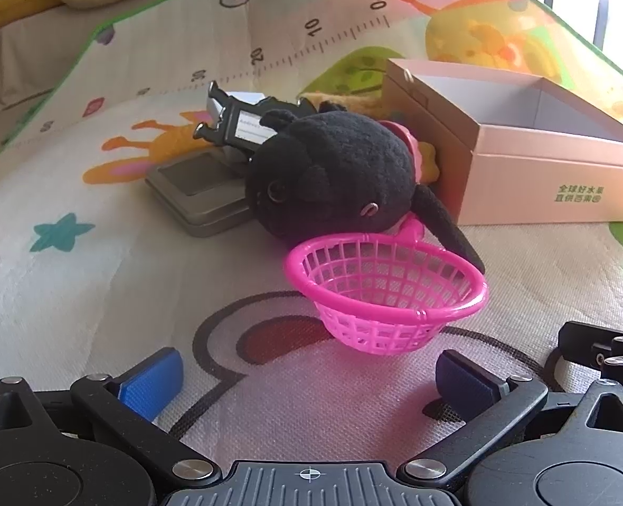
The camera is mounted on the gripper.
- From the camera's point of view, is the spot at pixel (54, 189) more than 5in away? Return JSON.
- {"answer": true}
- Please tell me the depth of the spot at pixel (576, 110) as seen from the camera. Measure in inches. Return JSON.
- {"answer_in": 12.7}
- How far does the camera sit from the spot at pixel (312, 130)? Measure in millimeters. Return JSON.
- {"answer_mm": 180}
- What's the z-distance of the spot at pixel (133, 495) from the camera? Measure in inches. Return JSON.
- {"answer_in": 1.9}
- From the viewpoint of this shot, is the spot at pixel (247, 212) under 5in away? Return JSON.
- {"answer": false}
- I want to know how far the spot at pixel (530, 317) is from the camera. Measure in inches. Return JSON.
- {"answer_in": 7.0}
